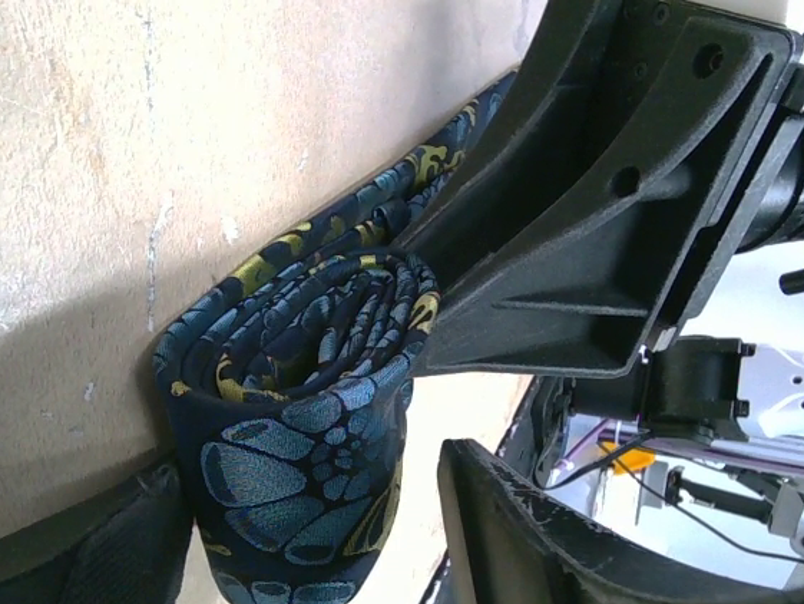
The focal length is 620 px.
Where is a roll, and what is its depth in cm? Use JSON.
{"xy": [310, 481], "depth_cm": 12.5}
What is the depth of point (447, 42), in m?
0.25
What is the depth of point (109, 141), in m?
0.12
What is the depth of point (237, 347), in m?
0.14
